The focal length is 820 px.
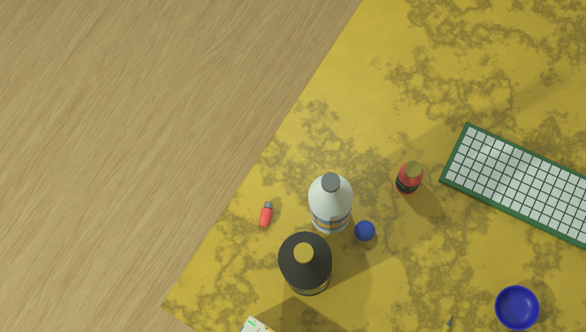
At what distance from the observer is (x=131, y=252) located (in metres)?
2.324

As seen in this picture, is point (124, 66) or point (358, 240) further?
point (124, 66)

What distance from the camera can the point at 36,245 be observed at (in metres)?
2.341

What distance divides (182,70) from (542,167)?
1.229 meters

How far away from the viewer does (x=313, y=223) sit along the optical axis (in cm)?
154.9

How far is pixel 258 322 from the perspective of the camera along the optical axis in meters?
1.460

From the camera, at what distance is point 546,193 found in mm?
1547

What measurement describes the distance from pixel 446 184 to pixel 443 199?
3.0 cm

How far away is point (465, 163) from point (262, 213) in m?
0.398

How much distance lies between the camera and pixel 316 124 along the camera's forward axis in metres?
1.611

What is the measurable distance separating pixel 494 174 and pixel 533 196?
0.082 metres

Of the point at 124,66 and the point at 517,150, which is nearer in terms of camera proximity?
the point at 517,150

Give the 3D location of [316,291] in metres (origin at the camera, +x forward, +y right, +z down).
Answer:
(1.453, 0.042, 0.222)

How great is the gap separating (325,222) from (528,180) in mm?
412

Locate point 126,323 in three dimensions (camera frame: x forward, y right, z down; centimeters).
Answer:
(227.9, -46.3, 43.7)

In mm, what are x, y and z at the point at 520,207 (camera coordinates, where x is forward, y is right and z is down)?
(1540, 426, 78)

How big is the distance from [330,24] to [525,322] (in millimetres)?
1229

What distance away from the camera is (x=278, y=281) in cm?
154.5

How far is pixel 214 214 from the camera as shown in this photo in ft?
7.673

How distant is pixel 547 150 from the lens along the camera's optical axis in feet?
5.183
